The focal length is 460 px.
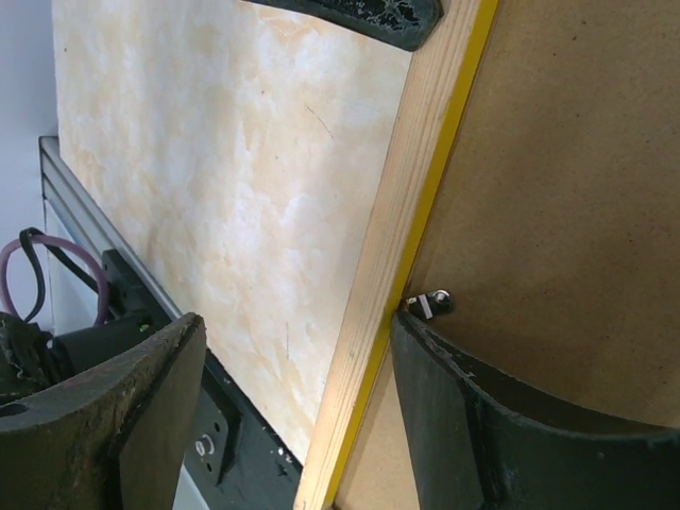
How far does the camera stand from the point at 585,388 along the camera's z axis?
0.115 meters

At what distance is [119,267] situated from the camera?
1.144 ft

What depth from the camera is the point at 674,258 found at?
0.098 meters

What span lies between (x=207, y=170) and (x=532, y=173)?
6.95 inches

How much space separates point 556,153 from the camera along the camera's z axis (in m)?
0.110

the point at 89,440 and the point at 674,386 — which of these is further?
the point at 674,386

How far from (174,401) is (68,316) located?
1.527 feet

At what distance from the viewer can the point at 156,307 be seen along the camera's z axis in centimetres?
31.9

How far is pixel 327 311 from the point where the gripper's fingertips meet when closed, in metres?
0.047

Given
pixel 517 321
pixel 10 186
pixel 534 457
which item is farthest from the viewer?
pixel 10 186

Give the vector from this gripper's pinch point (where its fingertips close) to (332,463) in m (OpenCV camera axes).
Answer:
(0.010, 0.063, 0.036)

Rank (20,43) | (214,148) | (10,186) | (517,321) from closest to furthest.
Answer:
(517,321) → (214,148) → (20,43) → (10,186)

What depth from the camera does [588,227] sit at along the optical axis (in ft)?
0.355

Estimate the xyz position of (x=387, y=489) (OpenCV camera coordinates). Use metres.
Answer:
(0.018, 0.088, 0.173)

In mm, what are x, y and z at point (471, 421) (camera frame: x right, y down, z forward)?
(23, 29, 82)

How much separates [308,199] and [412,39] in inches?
3.40

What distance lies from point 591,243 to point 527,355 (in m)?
0.034

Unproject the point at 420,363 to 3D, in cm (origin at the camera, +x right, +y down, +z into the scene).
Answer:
(2.0, 2.7, 11.6)

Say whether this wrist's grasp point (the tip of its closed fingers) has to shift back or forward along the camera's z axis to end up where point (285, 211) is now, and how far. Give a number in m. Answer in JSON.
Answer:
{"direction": "forward", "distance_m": 0.054}

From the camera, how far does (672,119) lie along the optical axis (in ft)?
0.308

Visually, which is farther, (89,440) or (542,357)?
(542,357)

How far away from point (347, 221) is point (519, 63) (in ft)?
0.271

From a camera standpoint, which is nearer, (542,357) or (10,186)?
(542,357)

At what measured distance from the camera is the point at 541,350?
0.399ft

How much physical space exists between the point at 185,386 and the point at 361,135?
10.1cm

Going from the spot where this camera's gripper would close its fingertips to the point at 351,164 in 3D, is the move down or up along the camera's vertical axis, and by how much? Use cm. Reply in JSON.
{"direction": "up", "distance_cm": 5.5}

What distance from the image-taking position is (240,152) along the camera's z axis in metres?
0.218
